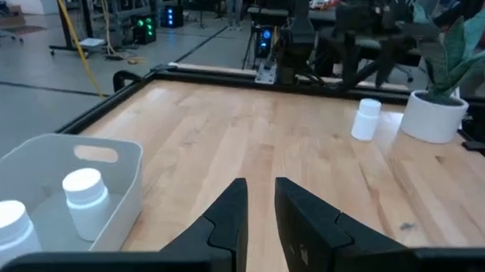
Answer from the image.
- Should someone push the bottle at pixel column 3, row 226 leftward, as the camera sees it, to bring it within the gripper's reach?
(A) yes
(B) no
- B
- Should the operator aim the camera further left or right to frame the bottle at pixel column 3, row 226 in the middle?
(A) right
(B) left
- B
